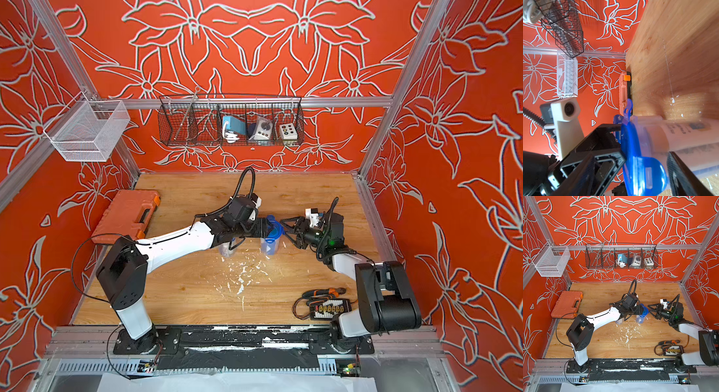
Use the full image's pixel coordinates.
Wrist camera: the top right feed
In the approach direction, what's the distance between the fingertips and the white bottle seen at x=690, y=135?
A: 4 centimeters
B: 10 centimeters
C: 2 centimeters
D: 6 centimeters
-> A
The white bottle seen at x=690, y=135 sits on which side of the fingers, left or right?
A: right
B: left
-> A
